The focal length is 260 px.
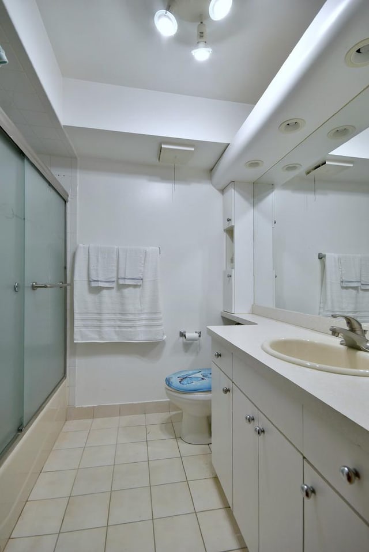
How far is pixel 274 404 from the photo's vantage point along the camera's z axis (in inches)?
30.8

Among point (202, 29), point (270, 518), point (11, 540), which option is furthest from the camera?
point (202, 29)

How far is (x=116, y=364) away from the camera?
213 cm

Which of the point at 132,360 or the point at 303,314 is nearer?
the point at 303,314

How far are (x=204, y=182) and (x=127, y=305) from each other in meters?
1.28

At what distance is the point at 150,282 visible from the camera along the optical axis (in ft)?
6.91

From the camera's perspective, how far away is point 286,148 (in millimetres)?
1559

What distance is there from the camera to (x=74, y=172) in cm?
210

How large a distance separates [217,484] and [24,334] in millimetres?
1308

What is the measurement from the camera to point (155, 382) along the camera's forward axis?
2.18 metres

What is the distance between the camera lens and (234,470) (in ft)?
3.52

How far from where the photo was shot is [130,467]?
150cm

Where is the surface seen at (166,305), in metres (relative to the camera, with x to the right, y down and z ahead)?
(-0.15, 0.25, 2.22)

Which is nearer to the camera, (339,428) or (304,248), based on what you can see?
(339,428)

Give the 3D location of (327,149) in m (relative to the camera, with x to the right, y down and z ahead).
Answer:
(0.80, -0.71, 1.44)

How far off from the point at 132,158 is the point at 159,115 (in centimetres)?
44

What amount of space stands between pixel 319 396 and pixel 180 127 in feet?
6.00

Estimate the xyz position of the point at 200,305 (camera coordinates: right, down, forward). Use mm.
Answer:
(140, 265, 2273)

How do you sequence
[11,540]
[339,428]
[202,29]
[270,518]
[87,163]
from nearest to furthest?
[339,428] → [270,518] → [11,540] → [202,29] → [87,163]

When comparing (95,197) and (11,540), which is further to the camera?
(95,197)

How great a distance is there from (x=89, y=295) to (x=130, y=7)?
173 cm

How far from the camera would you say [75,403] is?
207 cm

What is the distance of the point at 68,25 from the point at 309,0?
3.87 ft
